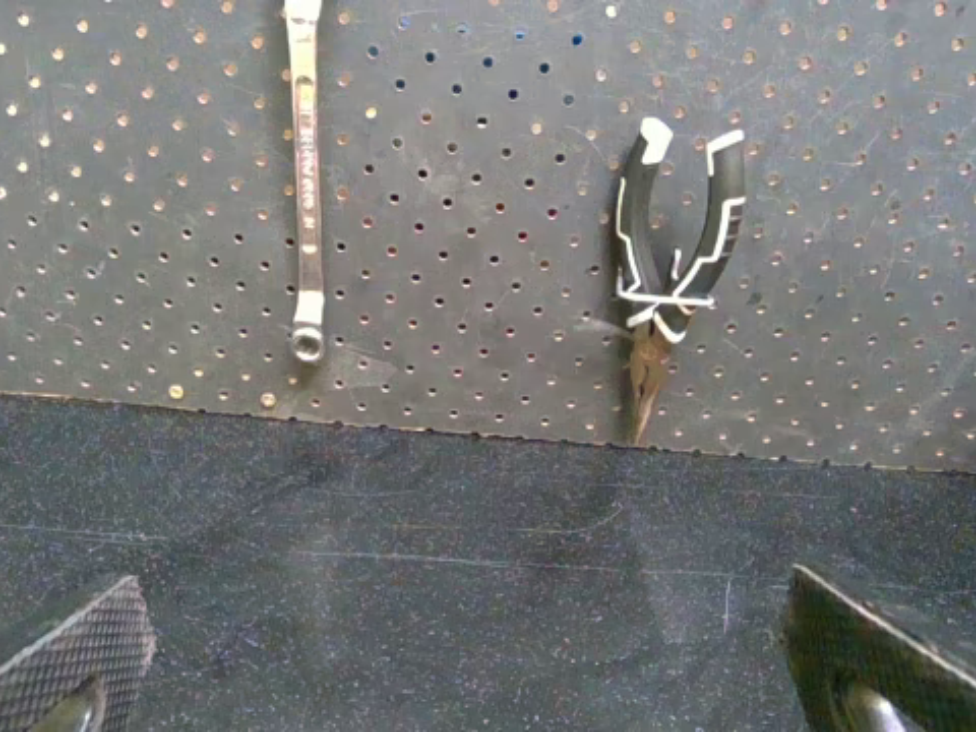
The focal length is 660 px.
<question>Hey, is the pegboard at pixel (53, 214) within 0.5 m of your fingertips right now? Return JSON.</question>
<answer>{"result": true}</answer>
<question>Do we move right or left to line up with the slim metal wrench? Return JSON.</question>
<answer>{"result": "left"}</answer>
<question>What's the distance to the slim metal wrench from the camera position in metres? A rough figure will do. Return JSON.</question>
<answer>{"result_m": 0.33}</answer>
